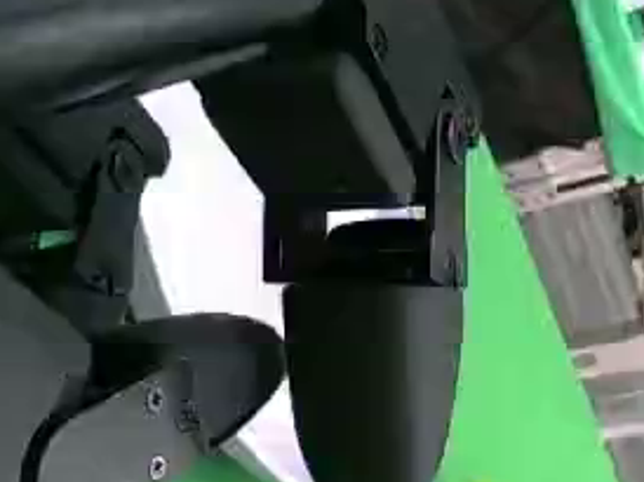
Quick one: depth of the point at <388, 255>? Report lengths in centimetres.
around 14.6 cm
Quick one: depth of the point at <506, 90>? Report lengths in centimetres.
around 110.1 cm
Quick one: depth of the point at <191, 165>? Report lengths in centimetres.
around 28.6 cm
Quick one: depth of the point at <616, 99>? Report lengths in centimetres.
around 106.7 cm
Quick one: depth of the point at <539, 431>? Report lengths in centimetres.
around 60.7 cm
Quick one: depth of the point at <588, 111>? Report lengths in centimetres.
around 109.2 cm
